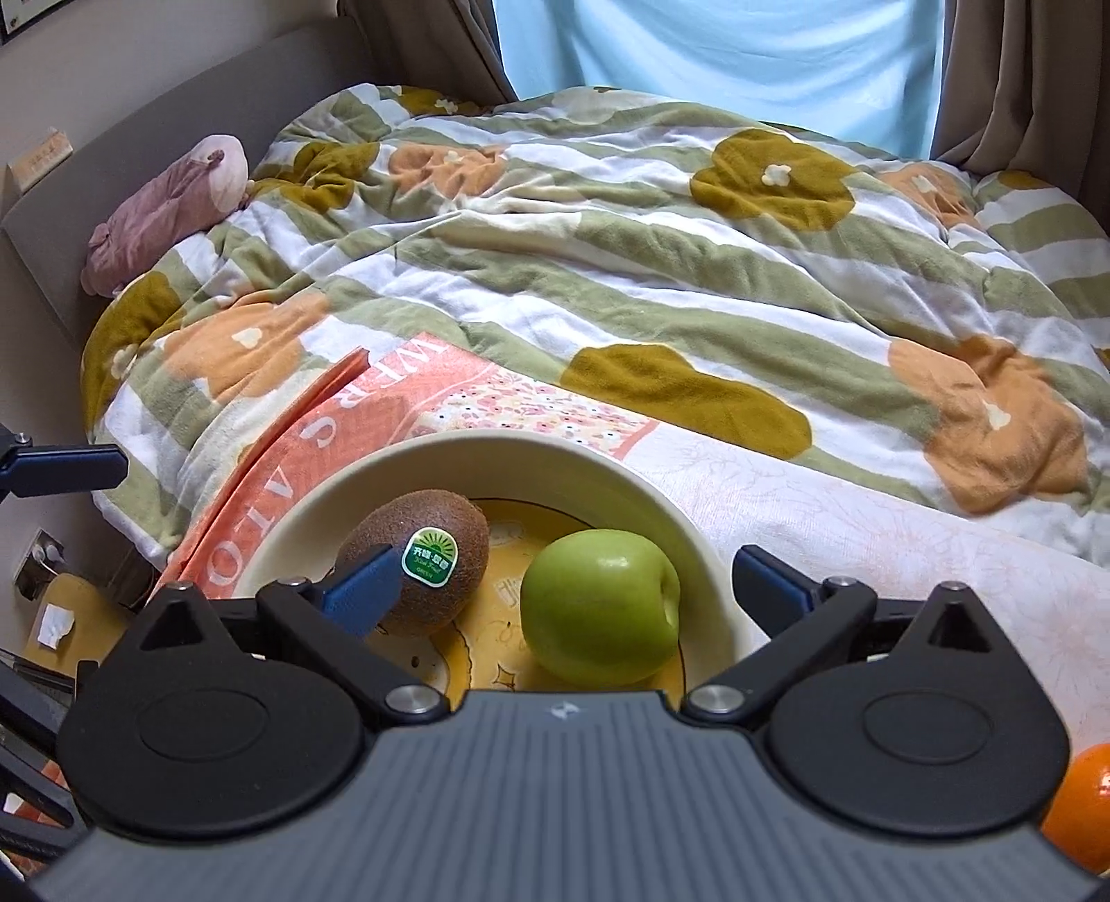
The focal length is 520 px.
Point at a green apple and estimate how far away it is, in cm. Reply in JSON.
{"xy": [599, 593], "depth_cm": 14.6}
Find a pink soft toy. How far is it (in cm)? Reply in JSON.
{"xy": [194, 196], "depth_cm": 68.7}
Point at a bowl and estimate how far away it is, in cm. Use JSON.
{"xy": [553, 483], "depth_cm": 20.8}
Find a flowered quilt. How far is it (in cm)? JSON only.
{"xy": [868, 318], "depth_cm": 52.6}
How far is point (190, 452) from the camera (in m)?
0.547
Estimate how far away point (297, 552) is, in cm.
19.6
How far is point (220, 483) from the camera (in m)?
0.514
